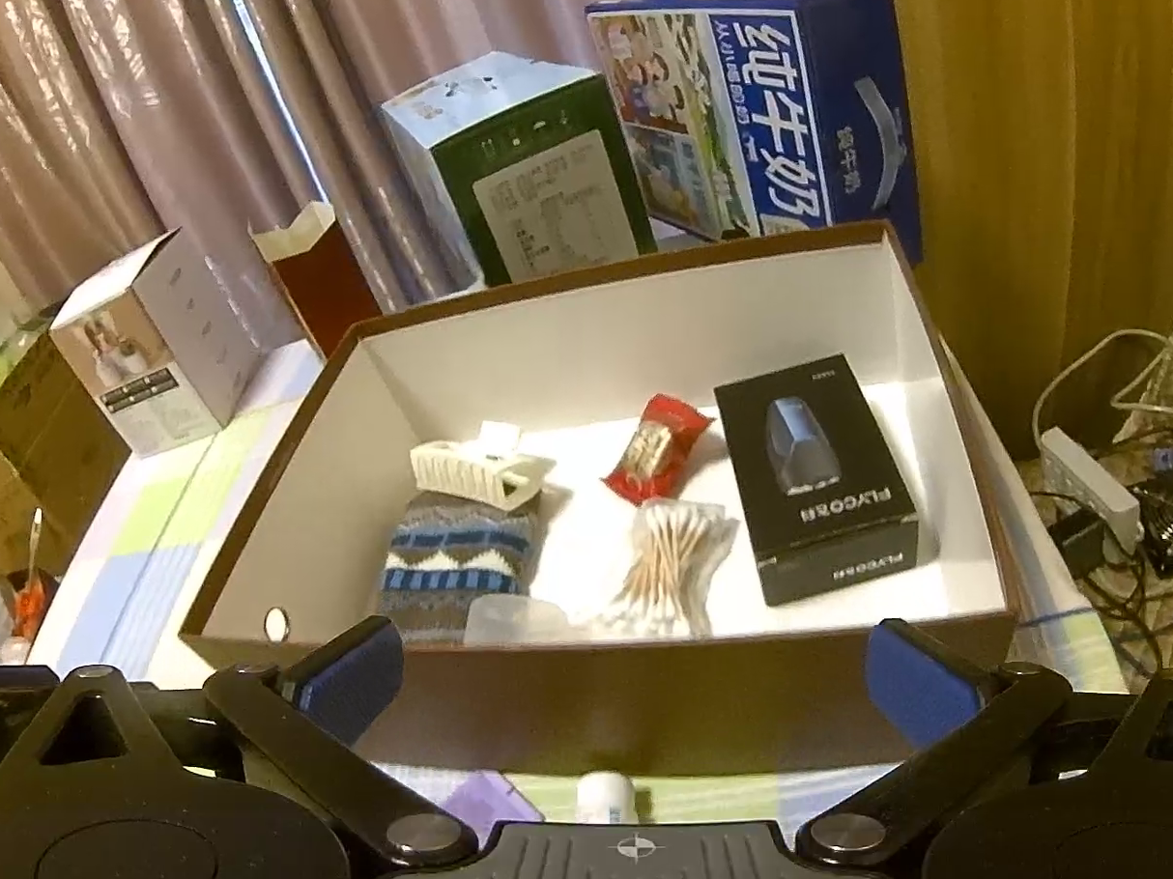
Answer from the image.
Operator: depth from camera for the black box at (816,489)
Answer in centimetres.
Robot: 33.6cm
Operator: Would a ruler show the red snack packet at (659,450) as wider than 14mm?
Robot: yep
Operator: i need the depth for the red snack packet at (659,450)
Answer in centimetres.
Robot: 41.0cm
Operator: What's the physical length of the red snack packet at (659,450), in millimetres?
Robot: 67mm
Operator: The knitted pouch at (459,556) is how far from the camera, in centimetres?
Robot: 39.5cm
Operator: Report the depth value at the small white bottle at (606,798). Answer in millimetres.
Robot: 277mm
